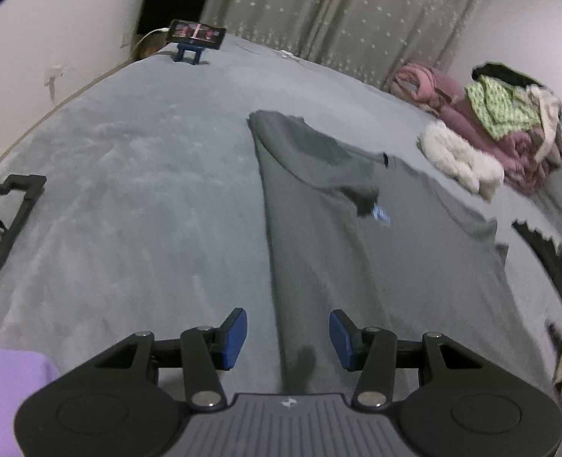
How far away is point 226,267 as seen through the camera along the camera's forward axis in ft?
0.677

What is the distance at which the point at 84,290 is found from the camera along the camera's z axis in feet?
0.479

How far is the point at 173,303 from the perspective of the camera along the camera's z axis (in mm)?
169

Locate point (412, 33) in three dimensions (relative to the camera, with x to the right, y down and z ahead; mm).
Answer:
(1174, -1815, 1899)

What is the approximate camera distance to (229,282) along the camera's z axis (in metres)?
0.198

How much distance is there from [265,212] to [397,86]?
249.3 cm

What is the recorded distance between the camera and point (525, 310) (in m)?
0.323

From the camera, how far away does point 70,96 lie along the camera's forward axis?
1.051 metres

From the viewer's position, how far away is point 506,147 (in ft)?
3.392

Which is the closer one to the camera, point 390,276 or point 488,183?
point 390,276

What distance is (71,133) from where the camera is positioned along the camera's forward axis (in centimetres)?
24.5

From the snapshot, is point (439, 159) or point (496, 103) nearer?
point (439, 159)

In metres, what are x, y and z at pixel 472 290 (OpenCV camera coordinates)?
(0.245, 0.075, 0.291)

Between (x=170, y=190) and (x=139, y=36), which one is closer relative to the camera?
(x=170, y=190)

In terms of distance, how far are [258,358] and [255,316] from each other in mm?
31

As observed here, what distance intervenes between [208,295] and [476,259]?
1.246ft

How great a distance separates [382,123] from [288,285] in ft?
2.336

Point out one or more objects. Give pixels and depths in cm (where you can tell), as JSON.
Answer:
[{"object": "blue stand", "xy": [189, 48], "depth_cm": 63.3}, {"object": "dark grey shirt", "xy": [361, 252], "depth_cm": 26.5}, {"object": "small blue logo", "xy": [382, 214], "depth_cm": 34.2}, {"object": "lilac cloth", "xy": [10, 395]}]
